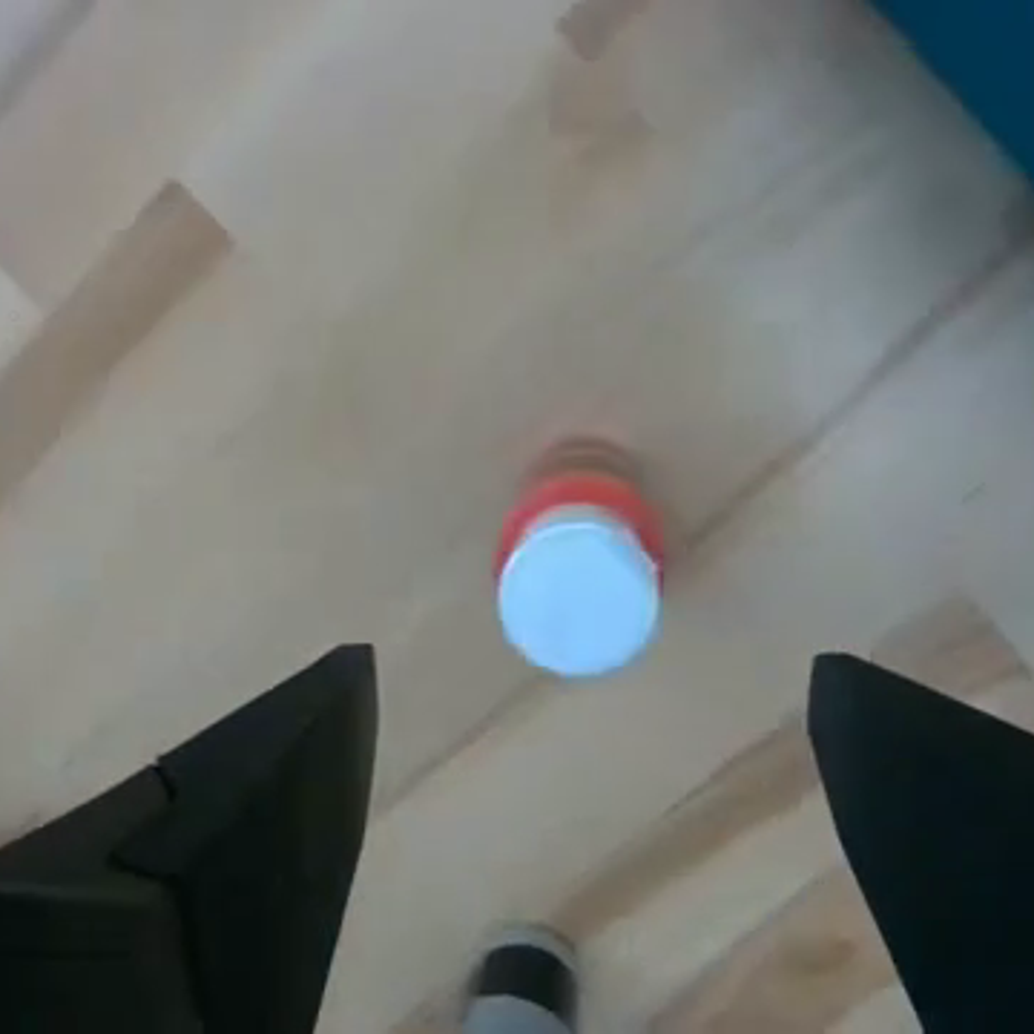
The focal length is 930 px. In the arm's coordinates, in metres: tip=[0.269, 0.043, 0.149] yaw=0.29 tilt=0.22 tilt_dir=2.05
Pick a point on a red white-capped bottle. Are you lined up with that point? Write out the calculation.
Red white-capped bottle: at (581, 587)
Where the gripper would land: (585, 604)
Error right in the picture ≈ 0.000 m
Error up in the picture ≈ 0.003 m
Picture right, in the arm's axes = (cos(yaw), sin(yaw)) = (cos(0.29), sin(0.29)) = (0.958, 0.286)
Picture up, in the arm's axes = (-sin(yaw), cos(yaw)) = (-0.286, 0.958)
Move = error right · picture right + error up · picture up = 0.000 · (0.958, 0.286) + 0.003 · (-0.286, 0.958) = (-0.001, 0.003) m
Goal = tip + move = (0.269, 0.043) + (-0.001, 0.003) = (0.268, 0.046) m
Length of the move = √((-0.001)² + 0.003²) = 0.003 m
Lined up (within 0.02 m)? 0.003 < 0.02, so yes
